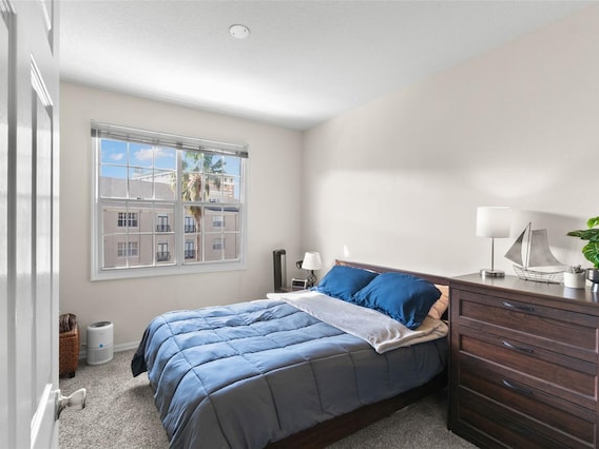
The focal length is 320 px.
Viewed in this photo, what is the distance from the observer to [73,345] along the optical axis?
9.33ft

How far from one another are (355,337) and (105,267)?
278cm

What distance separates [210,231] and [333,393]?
276 centimetres

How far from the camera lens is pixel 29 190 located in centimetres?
57

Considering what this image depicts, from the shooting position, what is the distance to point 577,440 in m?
1.61

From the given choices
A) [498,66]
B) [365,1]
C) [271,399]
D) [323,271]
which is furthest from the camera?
[323,271]

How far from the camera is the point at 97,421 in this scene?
2.25 m

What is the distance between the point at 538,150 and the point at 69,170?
4148mm

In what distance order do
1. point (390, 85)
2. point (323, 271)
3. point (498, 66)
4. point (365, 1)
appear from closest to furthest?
point (365, 1)
point (498, 66)
point (390, 85)
point (323, 271)

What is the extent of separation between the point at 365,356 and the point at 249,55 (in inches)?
97.9

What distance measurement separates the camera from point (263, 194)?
441 centimetres

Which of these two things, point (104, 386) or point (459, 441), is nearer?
point (459, 441)

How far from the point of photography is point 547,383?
1720 millimetres

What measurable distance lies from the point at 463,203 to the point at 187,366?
8.16ft

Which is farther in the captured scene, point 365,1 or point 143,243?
point 143,243

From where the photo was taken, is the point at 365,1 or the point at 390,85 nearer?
the point at 365,1

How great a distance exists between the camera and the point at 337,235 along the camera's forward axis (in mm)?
4134

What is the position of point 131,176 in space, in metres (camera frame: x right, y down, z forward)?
(-1.90, -0.54, 3.59)

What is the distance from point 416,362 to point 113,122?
3669mm

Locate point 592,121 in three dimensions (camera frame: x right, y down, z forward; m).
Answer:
(1.89, -0.66, 2.04)

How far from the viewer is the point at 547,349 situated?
5.64 ft

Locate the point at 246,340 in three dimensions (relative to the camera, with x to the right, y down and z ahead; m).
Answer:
(-0.37, 0.81, 2.21)

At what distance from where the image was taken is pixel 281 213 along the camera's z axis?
15.0ft
